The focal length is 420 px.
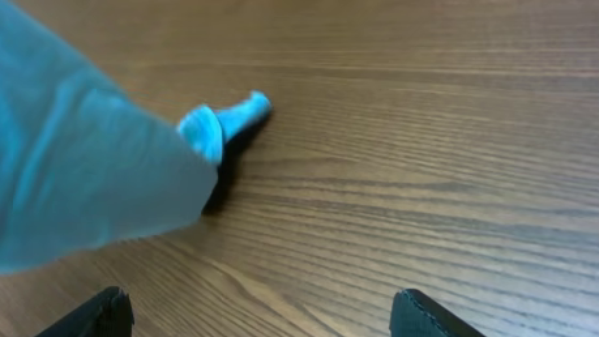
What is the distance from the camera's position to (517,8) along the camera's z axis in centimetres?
35.5

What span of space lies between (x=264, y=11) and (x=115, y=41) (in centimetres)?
31.1

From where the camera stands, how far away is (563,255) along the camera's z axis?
259mm

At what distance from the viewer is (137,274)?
40.0cm

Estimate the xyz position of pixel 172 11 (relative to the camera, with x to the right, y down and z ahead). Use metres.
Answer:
(-0.197, -0.245, 0.634)

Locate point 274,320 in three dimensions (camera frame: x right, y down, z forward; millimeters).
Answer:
(-19, 112, 316)

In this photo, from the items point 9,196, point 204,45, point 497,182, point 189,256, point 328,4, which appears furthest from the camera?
point 204,45

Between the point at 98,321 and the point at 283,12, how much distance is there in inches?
18.66

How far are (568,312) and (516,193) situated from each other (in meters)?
0.075

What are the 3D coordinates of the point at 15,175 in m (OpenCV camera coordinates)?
(-0.160, 0.004, 0.223)

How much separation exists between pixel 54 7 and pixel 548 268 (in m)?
0.925

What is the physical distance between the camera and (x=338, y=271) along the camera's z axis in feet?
1.030

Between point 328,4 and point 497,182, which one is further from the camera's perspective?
point 328,4

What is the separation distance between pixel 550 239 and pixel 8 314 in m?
0.537

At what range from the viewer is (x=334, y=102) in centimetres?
39.4

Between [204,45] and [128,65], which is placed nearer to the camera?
[204,45]

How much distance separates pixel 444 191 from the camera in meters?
0.308

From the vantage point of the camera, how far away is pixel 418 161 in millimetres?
329

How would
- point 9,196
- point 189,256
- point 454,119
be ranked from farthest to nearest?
point 189,256, point 454,119, point 9,196

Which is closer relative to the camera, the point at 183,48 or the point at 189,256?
the point at 189,256

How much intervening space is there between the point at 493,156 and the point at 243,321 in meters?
0.219

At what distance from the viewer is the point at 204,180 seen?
348 mm

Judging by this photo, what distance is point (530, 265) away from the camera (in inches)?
10.38
